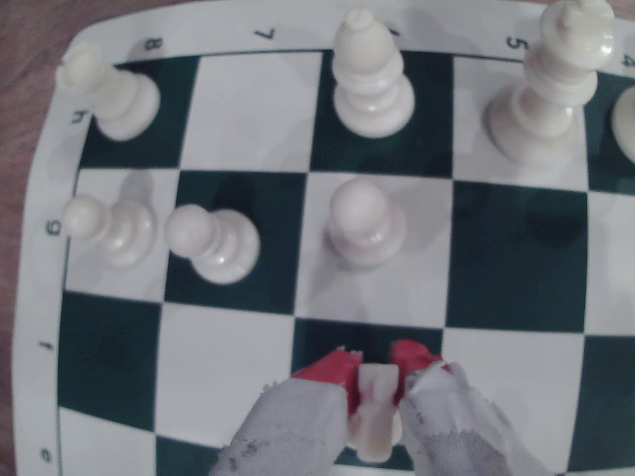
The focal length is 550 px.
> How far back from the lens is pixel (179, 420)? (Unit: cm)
13.9 cm
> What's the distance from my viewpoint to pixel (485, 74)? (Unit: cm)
14.1 cm
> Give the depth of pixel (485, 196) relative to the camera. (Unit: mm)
135 mm
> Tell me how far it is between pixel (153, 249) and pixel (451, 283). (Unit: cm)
8.2 cm
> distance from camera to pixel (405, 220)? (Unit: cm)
13.7 cm
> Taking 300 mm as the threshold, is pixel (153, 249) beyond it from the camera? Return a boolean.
False
